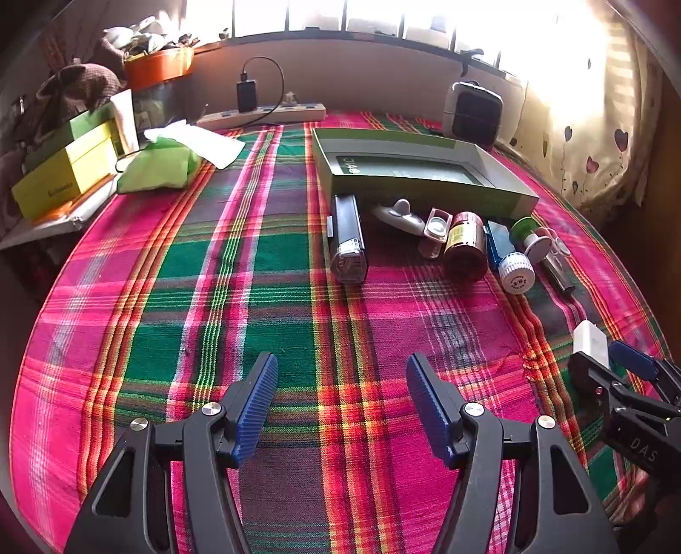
Operator: distance from camera to the spot at (130, 183)?
Options: 12.0 in | 8.0 in | 5.3 in | 3.5 in
Robot: 8.0 in
Operator: Please tell me whether the green pouch at (158, 168) or the spot at (381, 396) is farther from the camera.
Options: the green pouch at (158, 168) | the spot at (381, 396)
Robot: the green pouch at (158, 168)
Operator: Depth reading at the spot at (254, 492)?
Options: 3.2 in | 6.5 in | 13.1 in
Robot: 3.2 in
